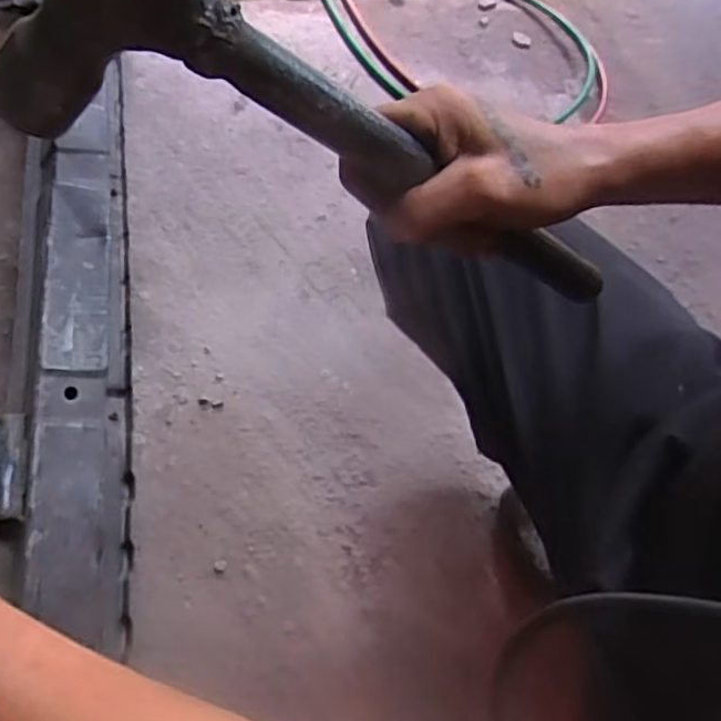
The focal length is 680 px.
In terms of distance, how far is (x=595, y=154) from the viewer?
33.5cm

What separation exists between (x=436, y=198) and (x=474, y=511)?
535mm

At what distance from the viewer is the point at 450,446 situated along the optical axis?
0.816m

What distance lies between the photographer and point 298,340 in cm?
83.1

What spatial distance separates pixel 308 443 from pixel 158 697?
1.604 ft

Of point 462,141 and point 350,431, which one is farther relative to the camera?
point 350,431

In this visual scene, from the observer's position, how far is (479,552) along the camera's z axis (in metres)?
0.775

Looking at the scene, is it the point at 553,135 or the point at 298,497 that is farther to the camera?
the point at 298,497

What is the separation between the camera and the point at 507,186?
317mm

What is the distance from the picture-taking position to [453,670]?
71.4 cm

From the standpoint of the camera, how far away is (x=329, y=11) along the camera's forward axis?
1050mm

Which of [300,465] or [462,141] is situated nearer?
[462,141]

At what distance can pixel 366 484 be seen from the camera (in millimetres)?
787

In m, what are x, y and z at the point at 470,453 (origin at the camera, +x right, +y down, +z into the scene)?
(0.117, 0.097, 0.816)

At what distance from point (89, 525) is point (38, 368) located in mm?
156

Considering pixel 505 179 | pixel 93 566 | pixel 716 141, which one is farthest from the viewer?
pixel 93 566

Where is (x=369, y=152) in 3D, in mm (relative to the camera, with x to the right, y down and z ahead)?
(4, -96, 304)

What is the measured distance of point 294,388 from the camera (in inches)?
31.65

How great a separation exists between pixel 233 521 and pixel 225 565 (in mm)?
44

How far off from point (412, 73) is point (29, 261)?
2.137ft

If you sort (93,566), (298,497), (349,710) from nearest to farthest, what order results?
(93,566) < (349,710) < (298,497)

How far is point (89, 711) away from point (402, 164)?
10.50 inches

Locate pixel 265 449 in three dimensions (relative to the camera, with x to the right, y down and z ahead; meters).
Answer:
(-0.110, 0.095, 0.777)
